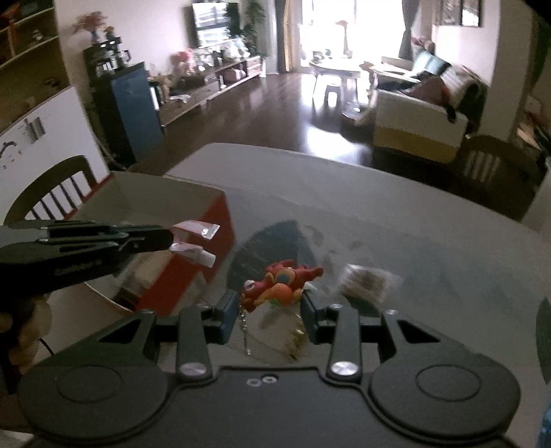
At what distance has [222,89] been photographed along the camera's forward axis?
116.41 inches

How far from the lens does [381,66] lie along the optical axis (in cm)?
310.1

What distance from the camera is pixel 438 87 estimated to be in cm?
130.5

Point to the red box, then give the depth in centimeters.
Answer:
(172,282), 29.1 centimeters

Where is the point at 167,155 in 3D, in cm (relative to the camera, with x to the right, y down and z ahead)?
(-96.2, -76.4, 217.9)

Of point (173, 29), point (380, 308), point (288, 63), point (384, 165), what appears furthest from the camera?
point (288, 63)

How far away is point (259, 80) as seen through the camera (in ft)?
12.674

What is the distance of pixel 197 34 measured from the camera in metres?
2.508

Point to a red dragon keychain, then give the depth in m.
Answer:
(278,282), 0.146 m

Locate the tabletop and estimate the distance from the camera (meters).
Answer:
[395, 206], 0.471 meters

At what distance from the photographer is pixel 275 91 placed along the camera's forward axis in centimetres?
335.3

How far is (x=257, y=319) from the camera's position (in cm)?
33.9

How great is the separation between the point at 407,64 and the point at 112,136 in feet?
14.508

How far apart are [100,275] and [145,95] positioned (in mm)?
2443

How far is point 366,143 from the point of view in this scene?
2174mm

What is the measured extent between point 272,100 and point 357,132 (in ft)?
4.339

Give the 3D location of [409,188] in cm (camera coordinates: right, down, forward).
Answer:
(31.2, -11.0, 50.8)

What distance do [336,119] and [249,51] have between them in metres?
2.251

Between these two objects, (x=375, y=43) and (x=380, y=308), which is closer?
(x=380, y=308)

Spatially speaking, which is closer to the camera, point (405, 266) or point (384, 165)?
point (405, 266)
